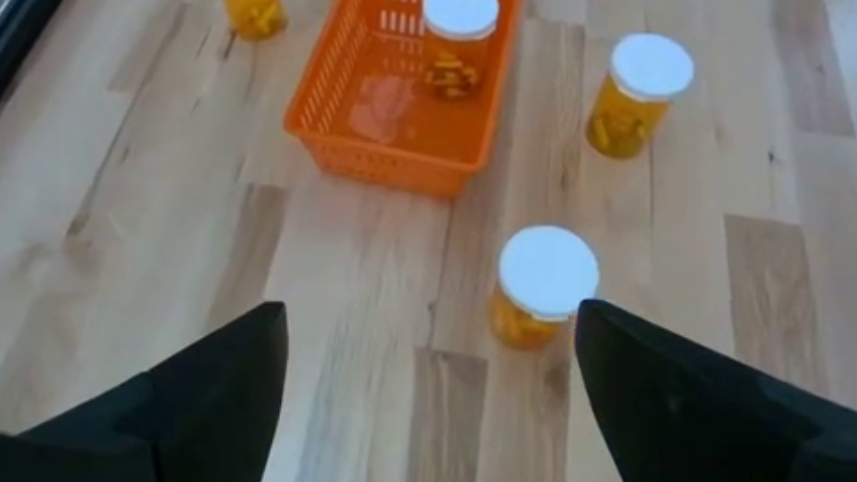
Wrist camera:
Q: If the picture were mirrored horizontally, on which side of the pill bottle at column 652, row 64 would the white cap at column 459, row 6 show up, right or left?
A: right
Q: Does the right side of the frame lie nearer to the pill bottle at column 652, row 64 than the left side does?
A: yes
